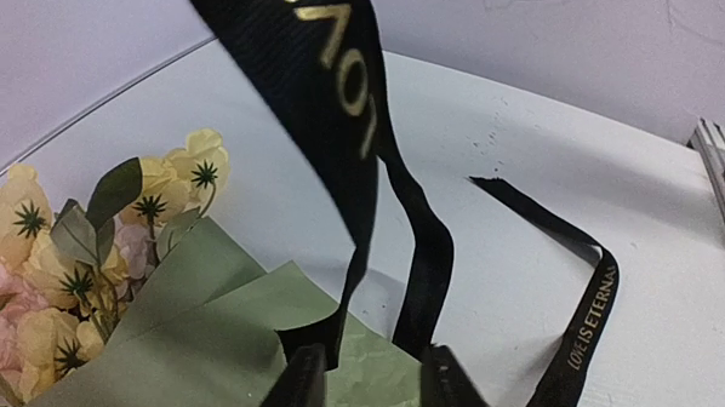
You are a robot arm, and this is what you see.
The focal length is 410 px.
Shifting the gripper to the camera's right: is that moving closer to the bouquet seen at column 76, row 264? no
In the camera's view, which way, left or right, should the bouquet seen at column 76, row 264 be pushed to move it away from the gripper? left
